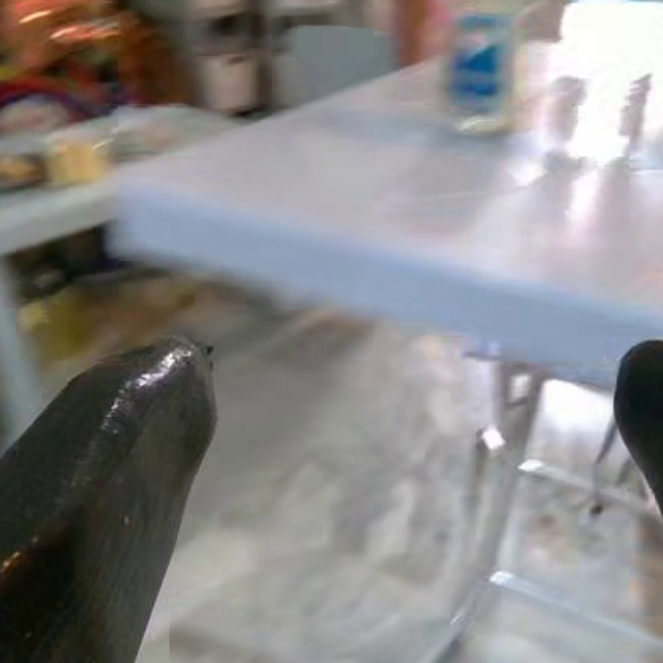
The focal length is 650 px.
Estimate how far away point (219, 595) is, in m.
0.978
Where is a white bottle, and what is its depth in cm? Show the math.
Position in the image: (486, 63)
Endpoints: (453, 40), (521, 45)
Size in pixels = sqrt((521 - 453)**2 + (45 - 40)**2) = 68 px
Actual size ~ 4.6 cm
Depth = focal length * actual size / size in pixels = 650 * 4.6 / 68 = 44.0 cm
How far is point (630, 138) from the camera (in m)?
0.424
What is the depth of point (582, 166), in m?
0.397
